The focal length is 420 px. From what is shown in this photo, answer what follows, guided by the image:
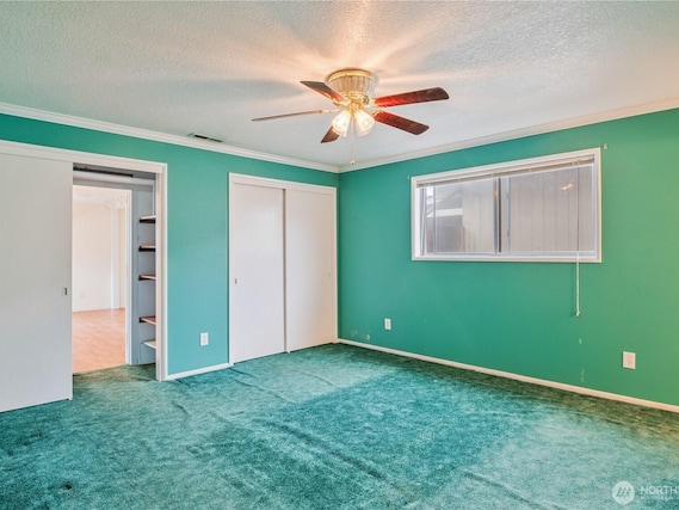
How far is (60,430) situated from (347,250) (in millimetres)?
3521

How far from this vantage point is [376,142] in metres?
4.23

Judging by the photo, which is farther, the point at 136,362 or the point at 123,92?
the point at 136,362

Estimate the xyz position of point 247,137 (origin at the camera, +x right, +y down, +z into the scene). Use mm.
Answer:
(-882, -1123, 4052)

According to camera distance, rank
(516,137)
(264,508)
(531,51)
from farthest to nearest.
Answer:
(516,137)
(531,51)
(264,508)

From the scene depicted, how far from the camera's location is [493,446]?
8.43 feet

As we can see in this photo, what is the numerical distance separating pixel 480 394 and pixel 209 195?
3146mm

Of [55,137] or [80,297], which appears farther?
[80,297]

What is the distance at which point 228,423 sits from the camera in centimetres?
293

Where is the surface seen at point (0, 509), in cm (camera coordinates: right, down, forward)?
(-158, 118, 197)

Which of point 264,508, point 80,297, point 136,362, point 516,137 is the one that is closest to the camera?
point 264,508

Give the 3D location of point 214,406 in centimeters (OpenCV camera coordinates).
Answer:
(-96, 117, 325)

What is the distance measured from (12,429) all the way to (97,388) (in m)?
0.87

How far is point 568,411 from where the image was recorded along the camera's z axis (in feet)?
10.1

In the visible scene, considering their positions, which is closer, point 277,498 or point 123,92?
point 277,498

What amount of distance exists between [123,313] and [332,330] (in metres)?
5.19

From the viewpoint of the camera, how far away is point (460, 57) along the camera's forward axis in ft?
7.80

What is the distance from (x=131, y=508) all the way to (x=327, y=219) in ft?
13.0

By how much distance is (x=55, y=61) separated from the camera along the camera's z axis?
2.43 metres

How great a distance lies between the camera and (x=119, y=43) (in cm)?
223

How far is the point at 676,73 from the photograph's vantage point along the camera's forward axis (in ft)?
8.53

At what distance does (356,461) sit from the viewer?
94.1 inches

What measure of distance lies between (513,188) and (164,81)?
311cm
